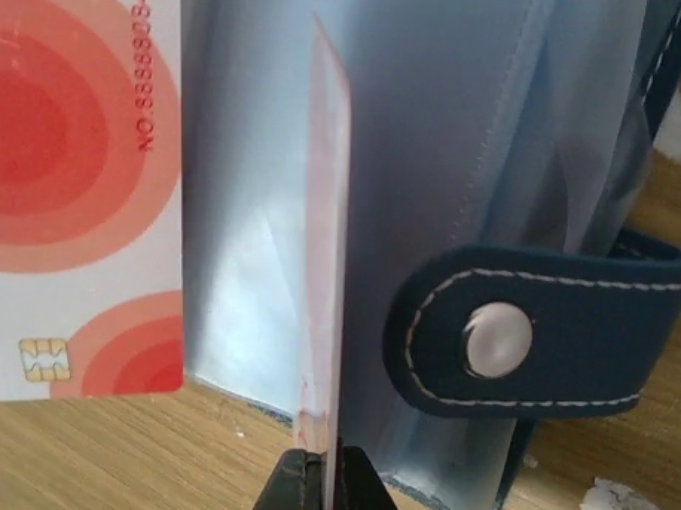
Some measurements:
Depth estimate for point 573,144, please.
Answer: Roughly 8.3 cm from the viewpoint.
delta depth point 197,133 vs point 26,72?
Answer: I'd say 2.6 cm.
How far apart are point 197,133 and point 414,241 in real space, point to point?
Answer: I get 4.7 cm.
Work out how far point 428,449 is from the camera's viewpoint.
Answer: About 10.6 cm.
